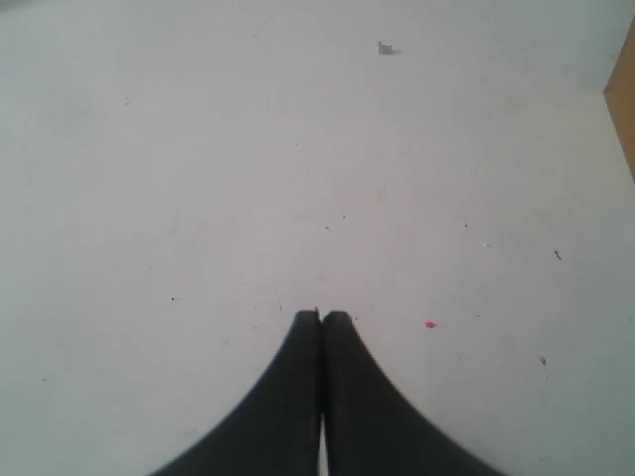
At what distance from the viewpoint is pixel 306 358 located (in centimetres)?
9.2

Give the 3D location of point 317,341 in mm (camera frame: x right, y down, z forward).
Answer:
(1, 25, 98)

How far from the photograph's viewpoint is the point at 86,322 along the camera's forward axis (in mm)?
277

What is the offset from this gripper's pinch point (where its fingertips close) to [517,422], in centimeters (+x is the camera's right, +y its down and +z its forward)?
(8.9, 6.1, 10.2)

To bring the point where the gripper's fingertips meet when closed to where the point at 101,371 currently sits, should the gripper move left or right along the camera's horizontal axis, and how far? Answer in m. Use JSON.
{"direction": "left", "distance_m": 0.112}

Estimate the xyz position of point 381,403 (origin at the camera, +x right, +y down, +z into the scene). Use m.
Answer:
(0.010, 0.029, 0.077)

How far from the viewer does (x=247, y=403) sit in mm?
78

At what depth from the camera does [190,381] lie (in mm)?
247

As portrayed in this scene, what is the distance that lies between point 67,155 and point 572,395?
386 mm

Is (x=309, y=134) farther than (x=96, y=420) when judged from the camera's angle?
Yes

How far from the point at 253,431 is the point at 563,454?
0.20 meters

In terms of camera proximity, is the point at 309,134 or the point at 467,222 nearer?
the point at 467,222

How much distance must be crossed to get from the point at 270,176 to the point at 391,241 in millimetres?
109

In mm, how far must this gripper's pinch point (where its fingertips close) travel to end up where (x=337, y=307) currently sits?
155

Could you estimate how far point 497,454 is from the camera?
0.21 meters

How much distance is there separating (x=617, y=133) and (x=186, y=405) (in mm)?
357

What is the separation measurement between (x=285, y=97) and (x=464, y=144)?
16.8 cm

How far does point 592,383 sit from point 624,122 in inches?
8.74

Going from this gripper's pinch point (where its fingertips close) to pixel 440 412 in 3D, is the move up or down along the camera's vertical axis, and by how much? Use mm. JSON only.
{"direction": "down", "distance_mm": 59}

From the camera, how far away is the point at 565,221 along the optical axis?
0.31m

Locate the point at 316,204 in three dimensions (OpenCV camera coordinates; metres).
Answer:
(0.000, -0.008, 0.338)

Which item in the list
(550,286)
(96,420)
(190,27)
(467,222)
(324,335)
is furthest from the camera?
(190,27)

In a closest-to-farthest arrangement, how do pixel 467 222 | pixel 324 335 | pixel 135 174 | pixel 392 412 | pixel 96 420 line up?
1. pixel 392 412
2. pixel 324 335
3. pixel 96 420
4. pixel 467 222
5. pixel 135 174

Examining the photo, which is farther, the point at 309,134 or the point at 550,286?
the point at 309,134

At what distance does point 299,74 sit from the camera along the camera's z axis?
1.571 feet

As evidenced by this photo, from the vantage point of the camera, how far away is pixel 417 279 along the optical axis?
11.22 inches

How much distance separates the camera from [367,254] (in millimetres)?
301
